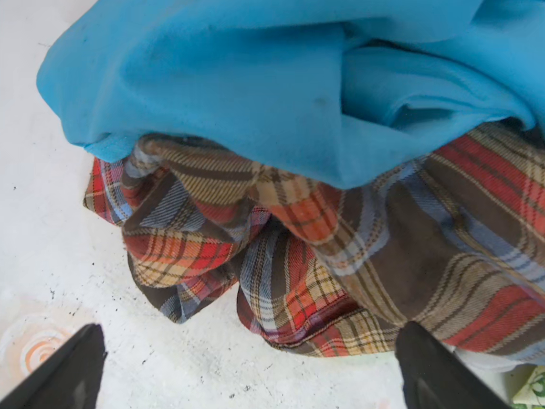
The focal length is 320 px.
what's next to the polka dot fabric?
the patterned fabric is actually plaid, not polka dot, and there's a plain blue cloth lying over it.
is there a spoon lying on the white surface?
no, there isn't
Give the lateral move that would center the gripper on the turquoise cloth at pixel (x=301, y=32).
1.5 cm right
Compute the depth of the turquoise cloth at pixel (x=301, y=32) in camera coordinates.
8.8 cm
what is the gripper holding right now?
nothing, its fingers are open
